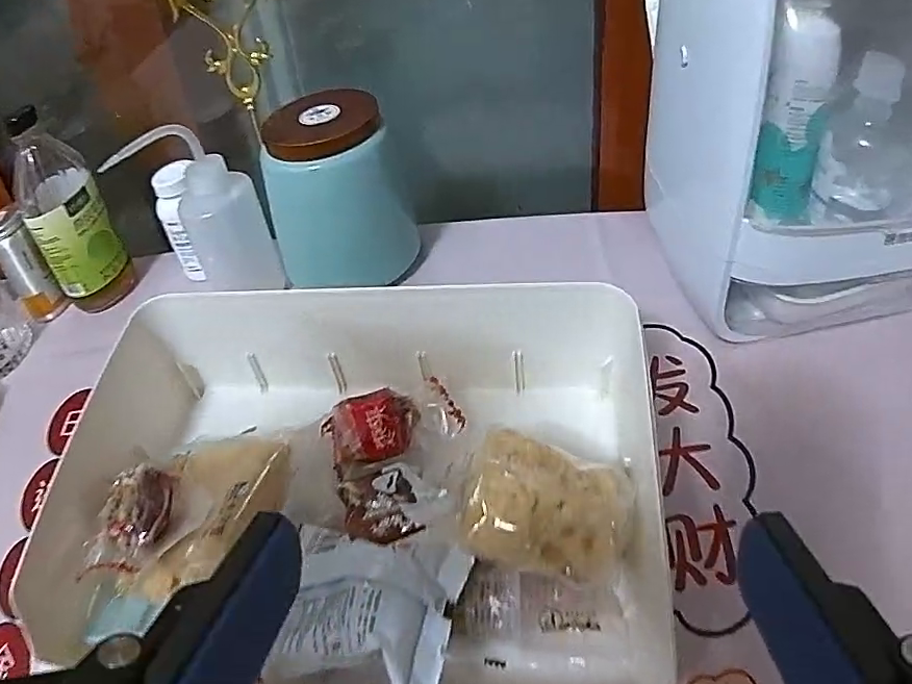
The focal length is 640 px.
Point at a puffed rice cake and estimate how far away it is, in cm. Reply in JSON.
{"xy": [554, 501], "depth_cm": 27.9}
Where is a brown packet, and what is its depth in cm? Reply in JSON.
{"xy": [387, 504], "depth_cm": 30.7}
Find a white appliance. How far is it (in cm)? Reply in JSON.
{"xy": [830, 98], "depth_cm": 32.5}
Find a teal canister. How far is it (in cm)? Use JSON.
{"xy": [340, 202], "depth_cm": 41.8}
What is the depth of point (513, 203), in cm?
58.7
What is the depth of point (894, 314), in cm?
44.4
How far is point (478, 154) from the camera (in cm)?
54.6
